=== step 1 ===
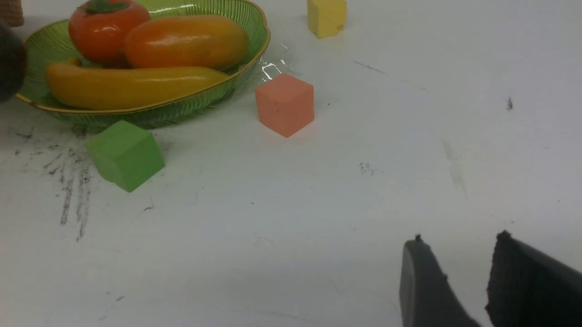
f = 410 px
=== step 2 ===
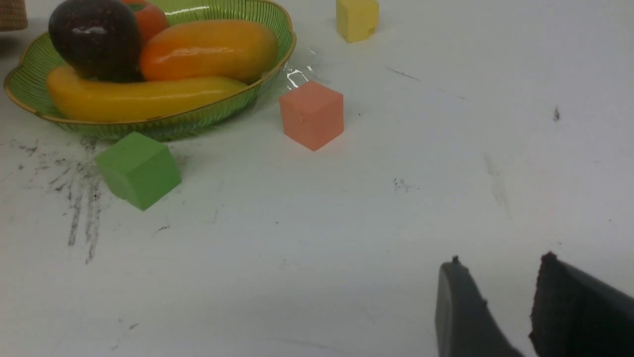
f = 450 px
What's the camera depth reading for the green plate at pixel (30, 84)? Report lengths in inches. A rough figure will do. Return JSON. {"estimate_in": 15}
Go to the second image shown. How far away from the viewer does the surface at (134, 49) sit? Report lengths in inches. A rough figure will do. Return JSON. {"estimate_in": 14}
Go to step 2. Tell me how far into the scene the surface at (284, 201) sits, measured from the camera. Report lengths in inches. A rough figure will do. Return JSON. {"estimate_in": 12}
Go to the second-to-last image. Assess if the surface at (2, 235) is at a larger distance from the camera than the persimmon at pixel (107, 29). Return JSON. {"estimate": false}
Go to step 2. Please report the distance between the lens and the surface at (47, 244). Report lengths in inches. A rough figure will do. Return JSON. {"estimate_in": 12}
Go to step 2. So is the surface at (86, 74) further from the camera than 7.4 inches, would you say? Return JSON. {"estimate": true}
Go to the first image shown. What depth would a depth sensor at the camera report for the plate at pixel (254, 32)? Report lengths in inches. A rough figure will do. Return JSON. {"estimate_in": 17}
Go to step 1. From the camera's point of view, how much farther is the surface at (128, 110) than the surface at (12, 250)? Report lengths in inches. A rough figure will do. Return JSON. {"estimate_in": 2}
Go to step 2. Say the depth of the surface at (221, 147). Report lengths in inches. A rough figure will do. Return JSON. {"estimate_in": 14}
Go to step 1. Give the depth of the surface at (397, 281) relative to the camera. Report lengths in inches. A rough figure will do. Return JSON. {"estimate_in": 10}
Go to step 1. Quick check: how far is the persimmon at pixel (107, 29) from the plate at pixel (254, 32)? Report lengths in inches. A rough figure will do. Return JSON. {"estimate_in": 6}
